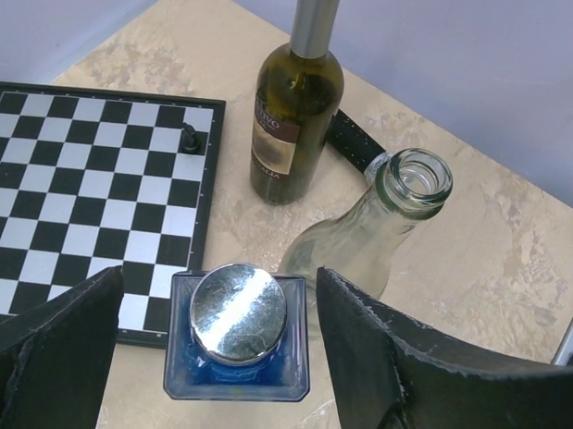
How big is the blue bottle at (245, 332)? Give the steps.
Physical size ≈ 5.7 cm
Edge pixels: (169, 331), (306, 333)
Apparent size = √((306 − 169)² + (333 − 331)²) = 137 px
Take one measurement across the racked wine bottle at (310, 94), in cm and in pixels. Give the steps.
Physical size ≈ 7.1 cm
Edge pixels: (256, 90), (341, 97)
Apparent size = √((341 − 256)² + (97 − 90)²) = 85 px
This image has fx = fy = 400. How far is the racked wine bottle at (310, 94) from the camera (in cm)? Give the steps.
Depth = focal length × physical size / apparent size = 400 × 7.1 / 85 = 33.4 cm
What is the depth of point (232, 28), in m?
0.61
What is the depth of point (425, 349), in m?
0.07
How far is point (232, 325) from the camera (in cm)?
13.3
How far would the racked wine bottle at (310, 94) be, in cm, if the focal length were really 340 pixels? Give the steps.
Depth = focal length × physical size / apparent size = 340 × 7.1 / 85 = 28.4 cm
